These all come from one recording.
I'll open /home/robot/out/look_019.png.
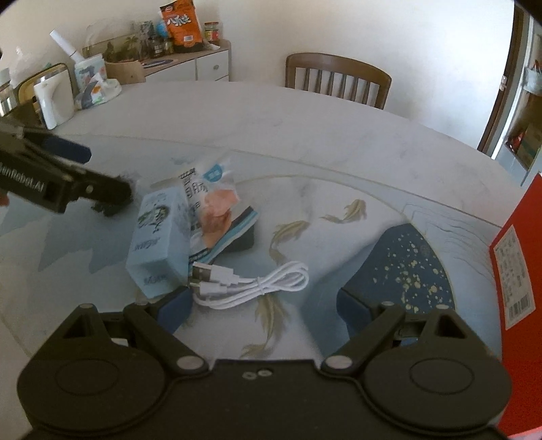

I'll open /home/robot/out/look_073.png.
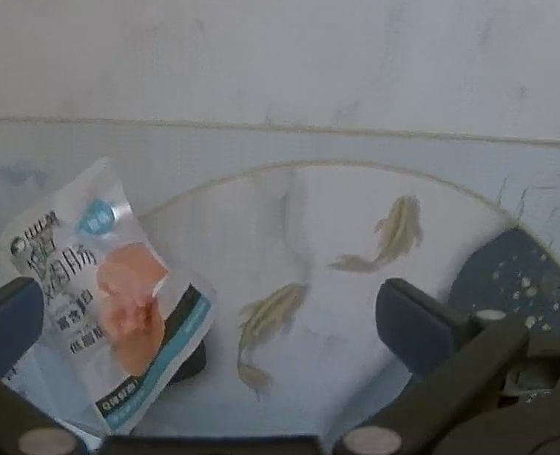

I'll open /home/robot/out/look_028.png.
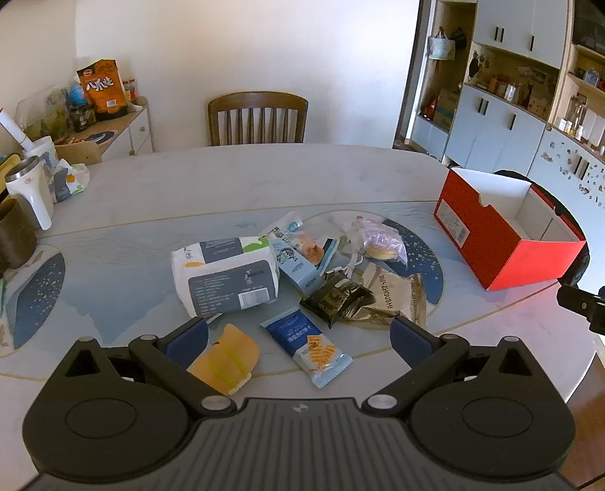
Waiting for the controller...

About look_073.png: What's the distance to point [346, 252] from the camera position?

0.243 metres

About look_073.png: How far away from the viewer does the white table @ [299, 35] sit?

0.331 metres

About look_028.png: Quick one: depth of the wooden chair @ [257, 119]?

1.219 metres

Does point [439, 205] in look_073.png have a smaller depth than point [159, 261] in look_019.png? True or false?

false

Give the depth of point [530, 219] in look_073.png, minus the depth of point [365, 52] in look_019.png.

-0.561 metres

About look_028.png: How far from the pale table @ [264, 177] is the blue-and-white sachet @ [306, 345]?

0.389 metres

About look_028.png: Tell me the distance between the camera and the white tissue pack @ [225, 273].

0.305 metres

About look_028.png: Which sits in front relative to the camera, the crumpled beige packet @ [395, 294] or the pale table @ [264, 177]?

the crumpled beige packet

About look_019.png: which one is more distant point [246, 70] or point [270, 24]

point [246, 70]

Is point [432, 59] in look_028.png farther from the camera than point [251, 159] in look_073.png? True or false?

true

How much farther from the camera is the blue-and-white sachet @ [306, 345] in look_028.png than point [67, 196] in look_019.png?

0.182 metres

